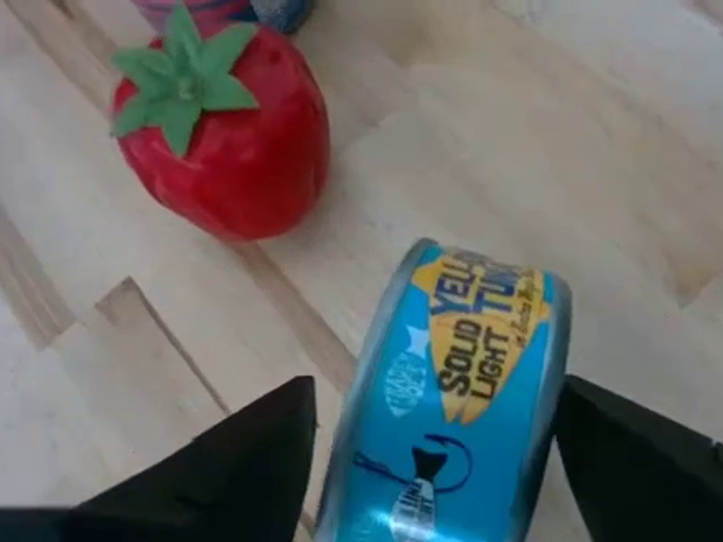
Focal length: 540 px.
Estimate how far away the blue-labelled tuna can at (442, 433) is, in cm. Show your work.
True size: about 3.3 cm
Opposite edges: (345, 409), (544, 458)
Size in pixels = sqrt((544 - 345)^2 + (458 - 409)^2) = 205 px
Depth = focal length * true size / size in pixels = 540 * 3.3 / 205 = 8.7 cm
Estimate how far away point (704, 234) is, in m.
0.172
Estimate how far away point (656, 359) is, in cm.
16.3
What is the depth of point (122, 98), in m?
0.150
